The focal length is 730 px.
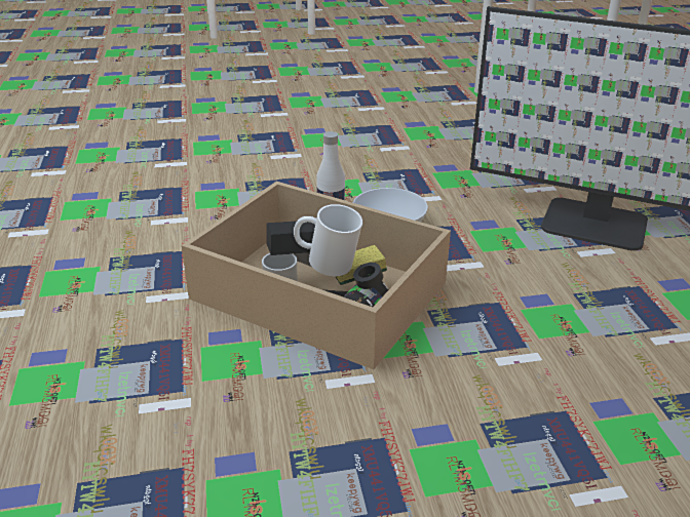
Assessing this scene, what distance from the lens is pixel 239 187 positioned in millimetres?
1792

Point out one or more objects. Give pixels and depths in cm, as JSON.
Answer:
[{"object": "monitor", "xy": [628, 117], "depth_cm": 149.3}, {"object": "mug", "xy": [332, 243], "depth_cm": 127.0}]

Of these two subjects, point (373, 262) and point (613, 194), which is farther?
point (613, 194)

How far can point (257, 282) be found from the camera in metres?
1.279

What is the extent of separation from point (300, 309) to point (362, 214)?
294 millimetres

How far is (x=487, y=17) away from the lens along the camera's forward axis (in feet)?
4.957

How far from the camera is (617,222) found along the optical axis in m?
1.636

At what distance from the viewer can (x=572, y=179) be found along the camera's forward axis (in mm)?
1609

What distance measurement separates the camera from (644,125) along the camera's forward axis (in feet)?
4.883

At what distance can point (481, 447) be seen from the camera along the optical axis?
108.6cm

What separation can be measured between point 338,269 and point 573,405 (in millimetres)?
459

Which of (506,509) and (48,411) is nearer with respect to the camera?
(506,509)

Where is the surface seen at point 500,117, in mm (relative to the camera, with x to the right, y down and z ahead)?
(343, -311, 1606)

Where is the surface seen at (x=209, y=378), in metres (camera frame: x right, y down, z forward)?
(-0.222, 0.197, 1.217)

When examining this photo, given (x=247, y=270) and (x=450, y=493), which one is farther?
(x=247, y=270)

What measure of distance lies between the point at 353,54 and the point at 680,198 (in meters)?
1.471

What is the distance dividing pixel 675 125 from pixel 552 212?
326 millimetres

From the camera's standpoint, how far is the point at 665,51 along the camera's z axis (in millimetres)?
1402
